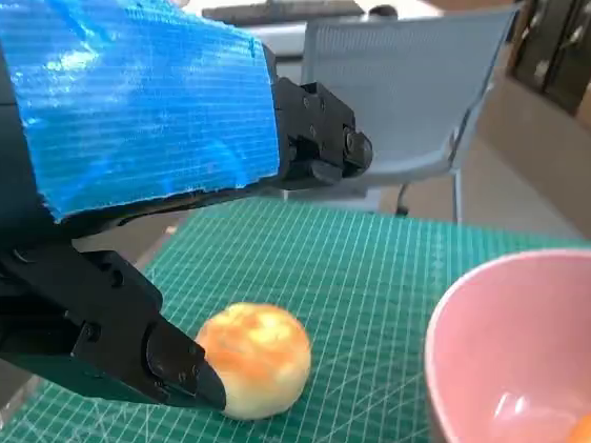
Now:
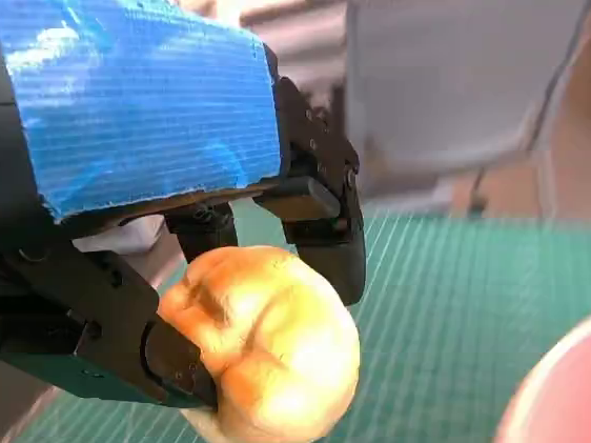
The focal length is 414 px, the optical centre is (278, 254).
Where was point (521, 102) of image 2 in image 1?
[443, 126]
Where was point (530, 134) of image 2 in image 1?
[449, 153]
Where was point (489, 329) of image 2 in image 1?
[416, 287]
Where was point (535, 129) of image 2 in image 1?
[453, 150]
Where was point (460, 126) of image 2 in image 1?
[393, 141]
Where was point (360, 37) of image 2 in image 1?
[317, 53]
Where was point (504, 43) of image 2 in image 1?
[433, 76]
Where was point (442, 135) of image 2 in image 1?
[378, 146]
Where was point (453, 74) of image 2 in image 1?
[392, 95]
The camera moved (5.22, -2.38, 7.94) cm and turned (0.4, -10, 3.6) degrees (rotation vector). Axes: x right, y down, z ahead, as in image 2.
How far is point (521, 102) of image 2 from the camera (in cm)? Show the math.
Match in image 1: (443, 126)
Lens distortion: small
With the camera's turn undone = (443, 126) rotated by (-0.4, 10, -3.6) degrees = (524, 104)
Shift in x = 524 − 521 = 3 px, too small to triangulate
Depth by eye ≈ 81.8 cm
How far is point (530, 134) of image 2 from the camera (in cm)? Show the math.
Match in image 1: (449, 153)
Lens distortion: small
With the camera's turn undone = (449, 153) rotated by (-0.4, 10, -3.6) degrees = (533, 133)
Shift in x = 533 − 530 = 3 px, too small to triangulate
Depth by eye ≈ 87.4 cm
